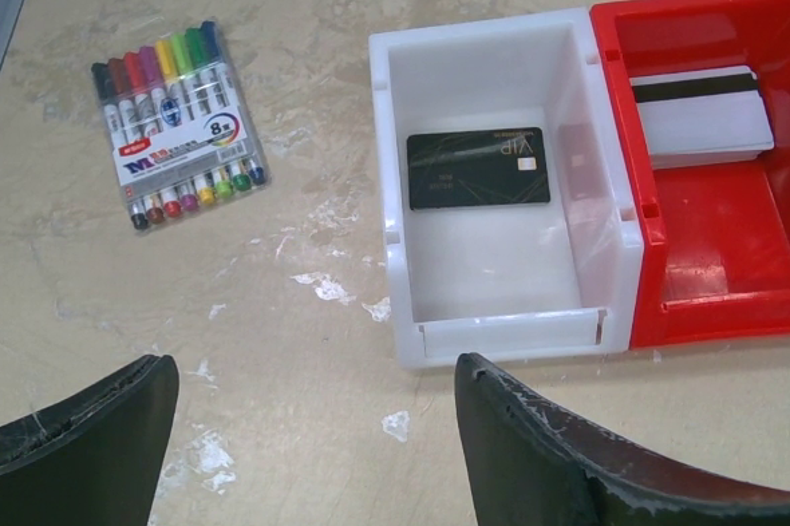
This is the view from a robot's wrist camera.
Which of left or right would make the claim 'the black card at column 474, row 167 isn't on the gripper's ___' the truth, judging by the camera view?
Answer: left
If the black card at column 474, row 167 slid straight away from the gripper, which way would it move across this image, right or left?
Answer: right
